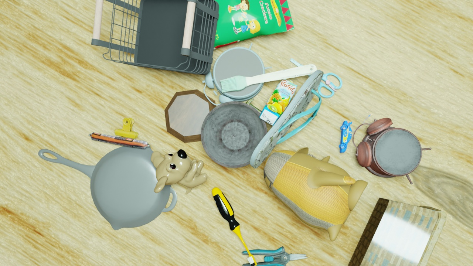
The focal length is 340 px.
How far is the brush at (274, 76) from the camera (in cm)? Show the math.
Opposite edges: (220, 85), (315, 71)
Physical span across the line of sight ≈ 21.3 cm
Apparent span = √((315 − 220)² + (85 − 71)²) = 96 px
Depth = focal length × physical span ÷ apparent span = 340 × 21.3 ÷ 96 = 75.4 cm
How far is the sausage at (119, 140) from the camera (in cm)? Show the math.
Opposite edges: (89, 136), (149, 145)
Physical span across the line of sight ≈ 14.4 cm
Apparent span = √((149 − 89)² + (145 − 136)²) = 61 px
Depth = focal length × physical span ÷ apparent span = 340 × 14.4 ÷ 61 = 80.3 cm
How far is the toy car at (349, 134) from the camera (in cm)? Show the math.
Opposite edges: (369, 114), (341, 152)
Physical span across the line of sight ≈ 10.8 cm
Apparent span = √((369 − 341)² + (152 − 114)²) = 47 px
Depth = focal length × physical span ÷ apparent span = 340 × 10.8 ÷ 47 = 78.1 cm
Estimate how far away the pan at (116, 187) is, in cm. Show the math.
Opposite edges: (39, 151), (176, 202)
Physical span across the line of sight ≈ 34.6 cm
Apparent span = √((176 − 39)² + (202 − 151)²) = 146 px
Depth = focal length × physical span ÷ apparent span = 340 × 34.6 ÷ 146 = 80.6 cm
